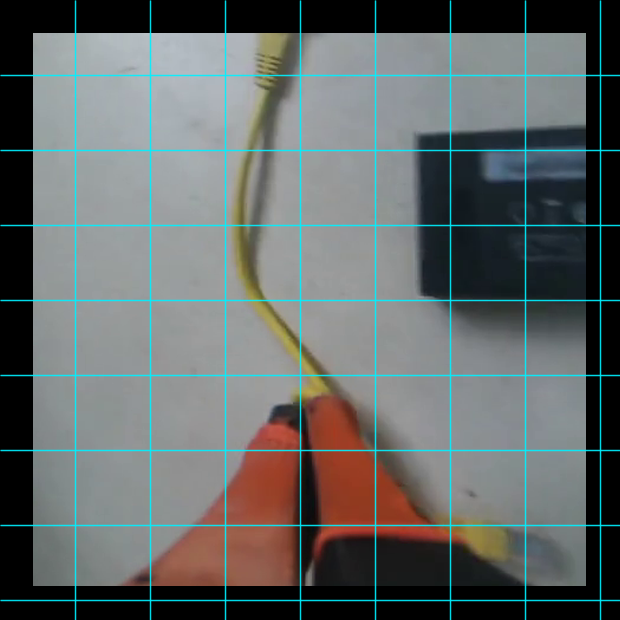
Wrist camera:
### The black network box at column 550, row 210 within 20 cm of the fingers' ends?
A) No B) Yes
B

